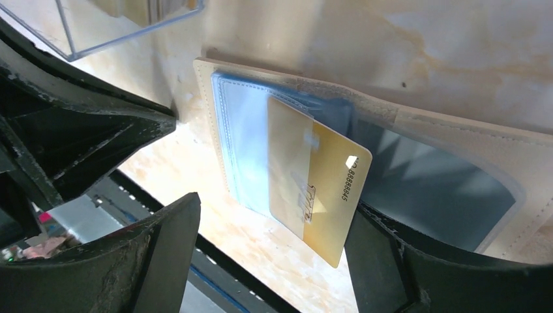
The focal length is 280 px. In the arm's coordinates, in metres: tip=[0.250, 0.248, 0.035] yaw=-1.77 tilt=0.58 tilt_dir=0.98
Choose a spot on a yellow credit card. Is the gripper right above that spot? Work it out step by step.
Yellow credit card: at (313, 205)
Spot straight below the gripper: (272, 193)
Gap right in the picture ≈ 0.026 m
Gap up in the picture ≈ 0.009 m (as if seen from straight overhead; perspective puts the point's pixel below the landing spot)
Picture right, in the arm's axes = (cos(yaw), sin(yaw)) = (cos(-1.77), sin(-1.77)) = (-0.198, -0.980)
Picture up, in the arm's axes = (-sin(yaw), cos(yaw)) = (0.980, -0.198)
Move = gap right * picture right + gap up * picture up = 0.026 * (-0.198, -0.980) + 0.009 * (0.980, -0.198) = (0.004, -0.027) m
New position = tip + move = (0.250, 0.248) + (0.004, -0.027) = (0.254, 0.221) m
Length of the move = sqrt(0.004^2 + (-0.027)^2) = 0.027 m
Lined up (within 0.02 m)? 0.027 >= 0.02, so no
